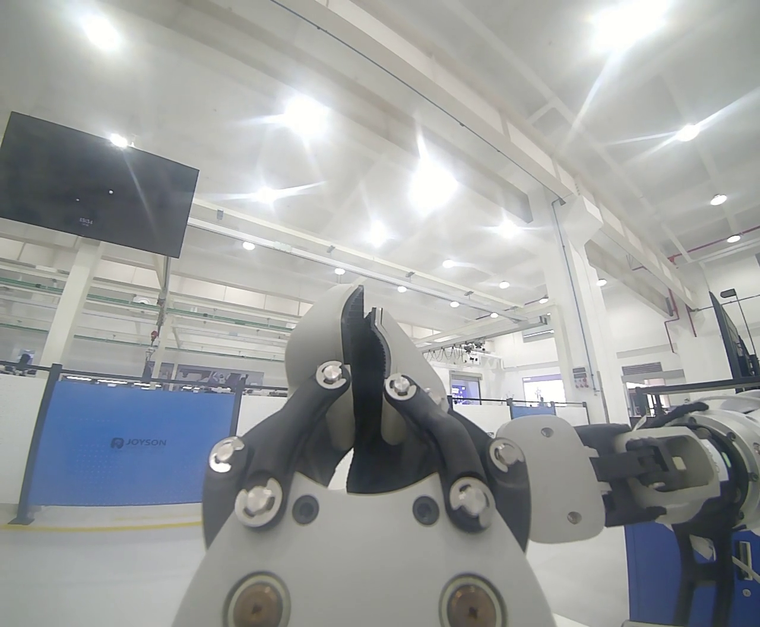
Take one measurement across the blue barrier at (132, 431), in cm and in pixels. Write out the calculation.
Real size ≈ 94.9 cm
Endpoints: (127, 505), (136, 388)
Size in pixels = √((136 - 127)² + (505 - 388)²) = 117 px
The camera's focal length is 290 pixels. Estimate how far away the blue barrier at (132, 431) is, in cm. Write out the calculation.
Depth = focal length × real size / size in pixels = 290 × 94.9 / 117 = 235.2 cm
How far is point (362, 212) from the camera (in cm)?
547.0
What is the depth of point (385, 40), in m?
3.100
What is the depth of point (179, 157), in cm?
456.2
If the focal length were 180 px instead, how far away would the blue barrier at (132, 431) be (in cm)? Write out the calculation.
Depth = focal length × real size / size in pixels = 180 × 94.9 / 117 = 146.0 cm
